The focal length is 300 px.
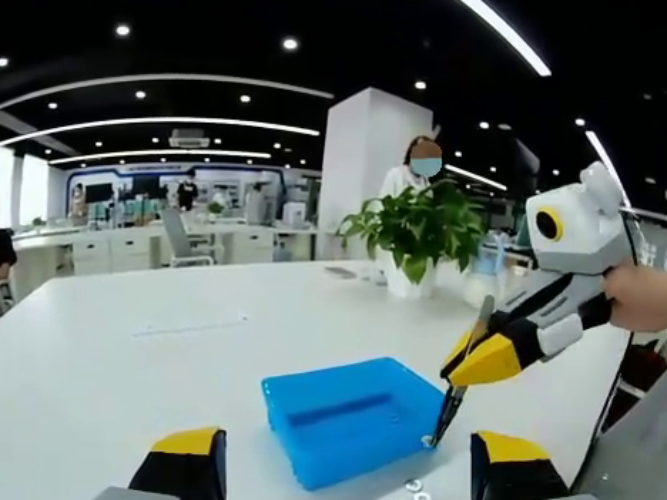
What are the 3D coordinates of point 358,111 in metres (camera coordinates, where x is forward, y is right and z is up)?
(3.073, 0.254, 1.540)

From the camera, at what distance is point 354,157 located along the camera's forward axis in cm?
309.4

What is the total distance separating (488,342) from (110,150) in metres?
6.036

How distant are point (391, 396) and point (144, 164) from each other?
5.640 metres

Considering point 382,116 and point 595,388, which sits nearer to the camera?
point 595,388

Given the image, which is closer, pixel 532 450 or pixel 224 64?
pixel 532 450

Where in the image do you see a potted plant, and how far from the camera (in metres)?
(422, 231), 0.715 metres

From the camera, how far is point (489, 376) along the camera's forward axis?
163 mm

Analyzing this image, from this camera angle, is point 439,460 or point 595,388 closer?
point 439,460

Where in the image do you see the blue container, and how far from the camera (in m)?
(344, 416), 0.302 m

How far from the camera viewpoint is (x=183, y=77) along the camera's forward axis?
2.931 meters

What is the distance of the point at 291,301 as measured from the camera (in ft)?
2.389

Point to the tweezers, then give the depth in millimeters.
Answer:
(452, 405), 178 millimeters

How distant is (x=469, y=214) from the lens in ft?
2.386

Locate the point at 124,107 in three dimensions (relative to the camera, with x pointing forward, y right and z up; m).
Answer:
(3.317, -3.109, 2.237)

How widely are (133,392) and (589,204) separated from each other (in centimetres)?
51.3

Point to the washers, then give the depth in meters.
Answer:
(419, 497), 0.185 meters

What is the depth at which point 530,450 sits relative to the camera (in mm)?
68

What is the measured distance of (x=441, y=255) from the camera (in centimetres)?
72.7

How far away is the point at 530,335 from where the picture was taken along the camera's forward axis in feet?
0.513

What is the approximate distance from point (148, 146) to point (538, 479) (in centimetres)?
584.4
